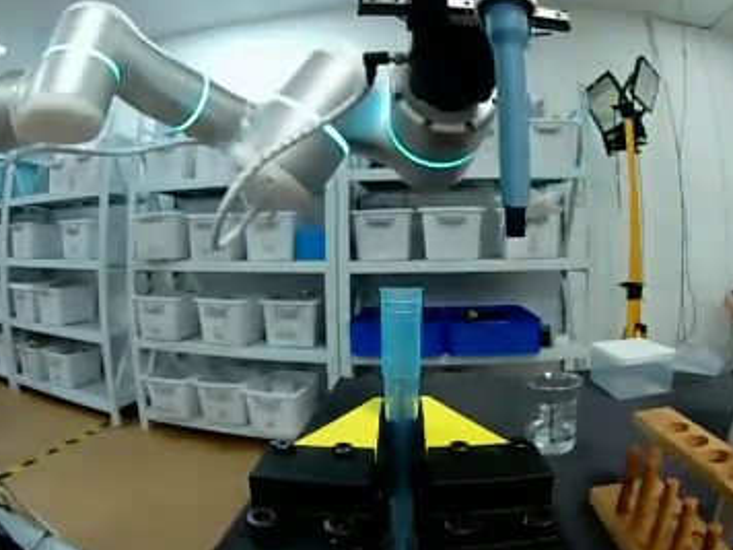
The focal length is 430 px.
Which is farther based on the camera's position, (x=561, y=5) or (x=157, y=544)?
(x=561, y=5)

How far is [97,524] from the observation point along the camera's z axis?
3.964 feet

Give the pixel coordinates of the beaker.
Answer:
(556, 415)

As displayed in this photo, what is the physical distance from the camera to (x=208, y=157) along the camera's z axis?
2098 millimetres

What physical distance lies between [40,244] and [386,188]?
239.6 cm

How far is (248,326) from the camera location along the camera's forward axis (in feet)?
6.90

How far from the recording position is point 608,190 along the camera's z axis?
87.02 inches

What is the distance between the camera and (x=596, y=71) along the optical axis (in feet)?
7.25

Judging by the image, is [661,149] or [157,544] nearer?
[157,544]

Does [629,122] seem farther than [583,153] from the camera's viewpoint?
No

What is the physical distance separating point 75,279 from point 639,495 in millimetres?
3336

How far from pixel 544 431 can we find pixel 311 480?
413 millimetres

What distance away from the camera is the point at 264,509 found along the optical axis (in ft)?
0.24

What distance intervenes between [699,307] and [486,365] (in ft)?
4.94

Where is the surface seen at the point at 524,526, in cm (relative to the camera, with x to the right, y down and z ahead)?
(2.8, 4.8, 6.8)

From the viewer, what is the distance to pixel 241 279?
8.344 feet

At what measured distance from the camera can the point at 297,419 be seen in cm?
201.0

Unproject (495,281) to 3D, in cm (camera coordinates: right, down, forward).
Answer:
(72.1, 3.9, 237.4)
